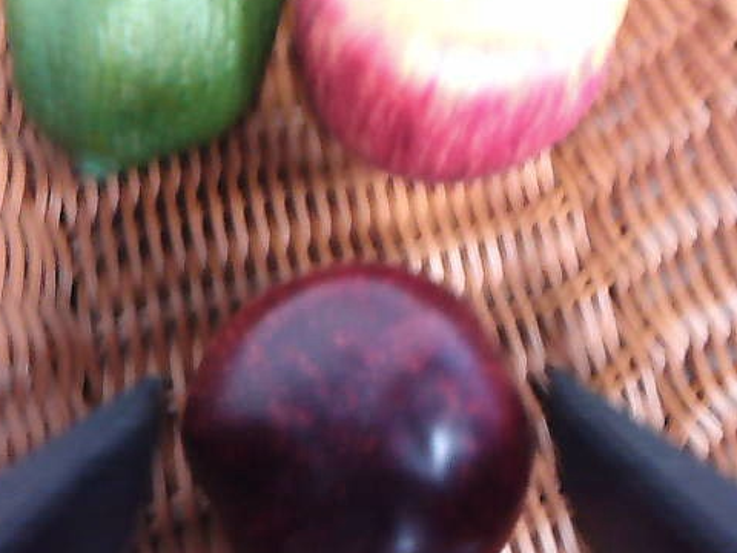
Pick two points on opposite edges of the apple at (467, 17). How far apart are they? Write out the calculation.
True size ≈ 6.3 cm
Endpoints: (294, 17), (622, 17)
Size in the image = 622 - 294 = 328 px
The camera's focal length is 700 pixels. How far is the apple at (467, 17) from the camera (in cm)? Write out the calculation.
Depth = focal length * true size / size in the image = 700 * 6.3 / 328 = 13.4 cm
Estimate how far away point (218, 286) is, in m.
0.170
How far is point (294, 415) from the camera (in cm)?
10.4
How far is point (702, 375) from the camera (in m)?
0.159
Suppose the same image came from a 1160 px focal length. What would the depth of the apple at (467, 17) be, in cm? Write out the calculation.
Depth = focal length * true size / size in the image = 1160 * 6.3 / 328 = 22.3 cm
